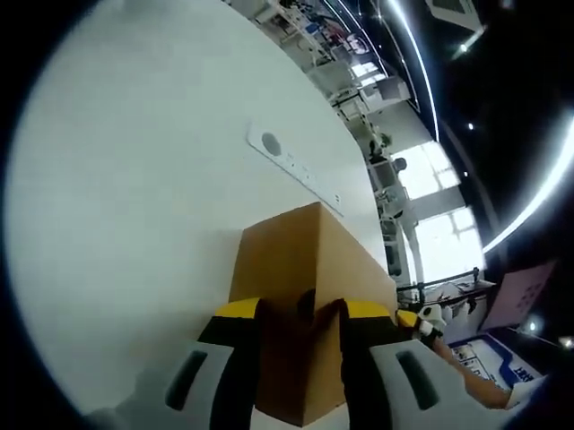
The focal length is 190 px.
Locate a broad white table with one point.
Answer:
[134,196]

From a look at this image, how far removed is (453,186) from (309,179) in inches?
233.34

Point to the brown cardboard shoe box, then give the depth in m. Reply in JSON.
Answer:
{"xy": [305, 269], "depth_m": 0.118}

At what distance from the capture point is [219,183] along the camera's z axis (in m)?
0.186

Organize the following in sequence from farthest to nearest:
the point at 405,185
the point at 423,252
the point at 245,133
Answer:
the point at 405,185 → the point at 423,252 → the point at 245,133

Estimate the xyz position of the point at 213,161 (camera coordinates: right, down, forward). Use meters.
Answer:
(-0.092, -0.061, 0.187)

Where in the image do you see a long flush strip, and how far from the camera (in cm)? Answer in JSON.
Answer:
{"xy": [296, 166], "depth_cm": 32.8}

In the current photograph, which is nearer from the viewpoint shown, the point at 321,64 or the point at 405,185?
the point at 321,64

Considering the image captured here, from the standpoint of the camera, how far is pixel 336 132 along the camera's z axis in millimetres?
665

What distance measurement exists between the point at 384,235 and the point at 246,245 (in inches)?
94.52

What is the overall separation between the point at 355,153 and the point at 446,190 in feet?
17.382

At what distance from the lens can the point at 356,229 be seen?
0.504 m

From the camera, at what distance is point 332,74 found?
171.5cm

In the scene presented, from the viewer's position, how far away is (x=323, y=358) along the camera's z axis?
0.292 feet

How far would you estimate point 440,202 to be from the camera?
4237mm

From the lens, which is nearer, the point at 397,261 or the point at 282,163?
the point at 282,163

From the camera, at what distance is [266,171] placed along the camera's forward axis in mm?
258

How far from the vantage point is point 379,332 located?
7.0 cm

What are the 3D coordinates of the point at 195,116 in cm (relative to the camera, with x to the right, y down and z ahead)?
(-12.0, -11.7, 17.4)

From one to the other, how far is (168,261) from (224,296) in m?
0.061
